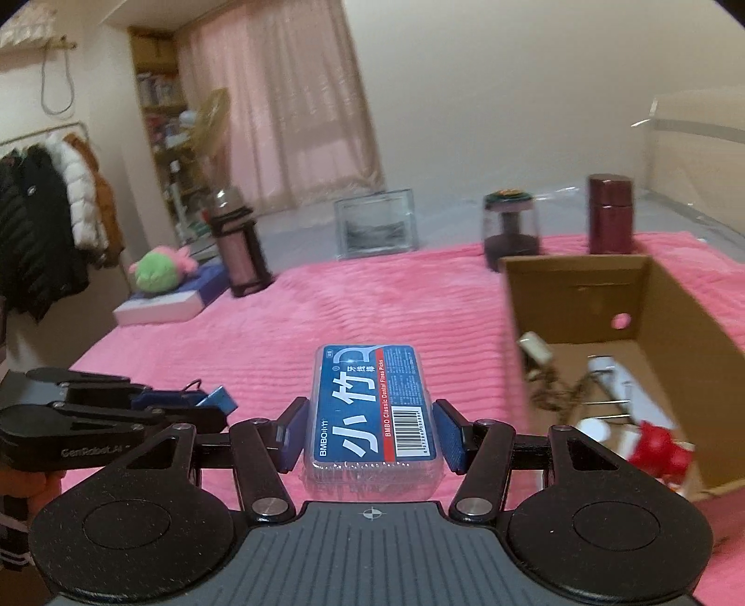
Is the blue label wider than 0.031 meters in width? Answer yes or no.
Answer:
yes
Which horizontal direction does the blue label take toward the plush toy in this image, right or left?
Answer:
left
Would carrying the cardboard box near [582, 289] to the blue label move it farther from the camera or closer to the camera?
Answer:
closer
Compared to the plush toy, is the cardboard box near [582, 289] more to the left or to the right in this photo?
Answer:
right
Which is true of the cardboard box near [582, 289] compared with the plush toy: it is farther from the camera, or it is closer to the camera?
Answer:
closer
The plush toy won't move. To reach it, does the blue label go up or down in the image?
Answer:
up
